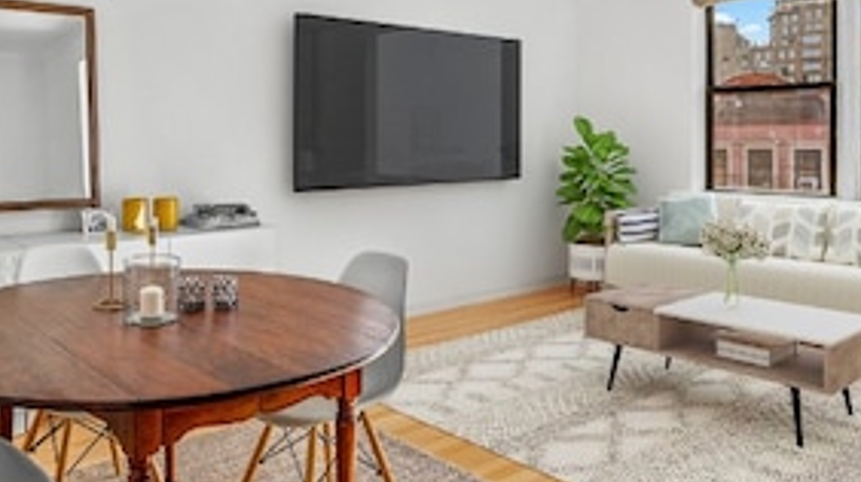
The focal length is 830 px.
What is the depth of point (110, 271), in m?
2.348
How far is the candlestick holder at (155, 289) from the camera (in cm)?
208.8
